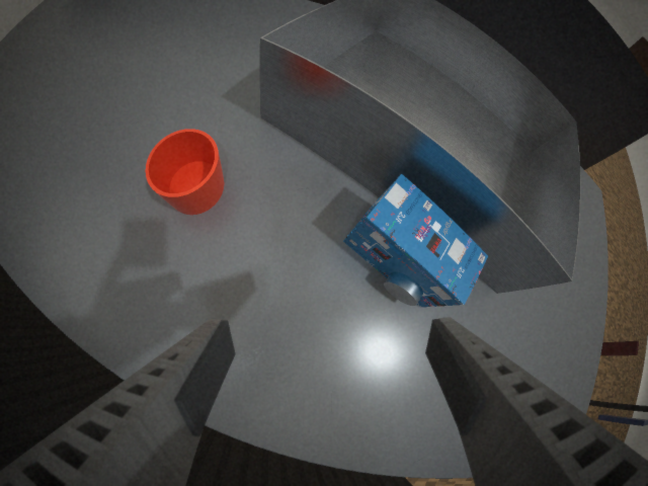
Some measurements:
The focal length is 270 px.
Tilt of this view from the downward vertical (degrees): 17
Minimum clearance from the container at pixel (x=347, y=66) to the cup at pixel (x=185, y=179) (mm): 74
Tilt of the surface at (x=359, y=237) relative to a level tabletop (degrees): 90
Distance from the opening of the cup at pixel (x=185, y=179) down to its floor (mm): 48
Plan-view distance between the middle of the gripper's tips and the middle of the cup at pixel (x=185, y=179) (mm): 163
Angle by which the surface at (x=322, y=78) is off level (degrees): 90
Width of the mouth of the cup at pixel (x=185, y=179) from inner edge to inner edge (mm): 61
